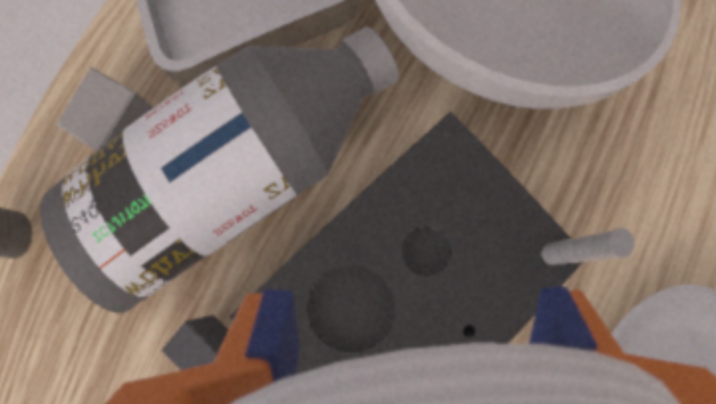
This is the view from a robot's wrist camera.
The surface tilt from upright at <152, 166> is 89 deg.
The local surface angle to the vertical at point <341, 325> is 90 deg.
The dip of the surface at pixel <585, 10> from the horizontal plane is 32 deg.
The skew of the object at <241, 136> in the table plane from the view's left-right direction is 33 deg.
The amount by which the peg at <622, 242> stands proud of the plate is 6.4 centimeters.
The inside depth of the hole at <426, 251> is 0.4 centimeters.
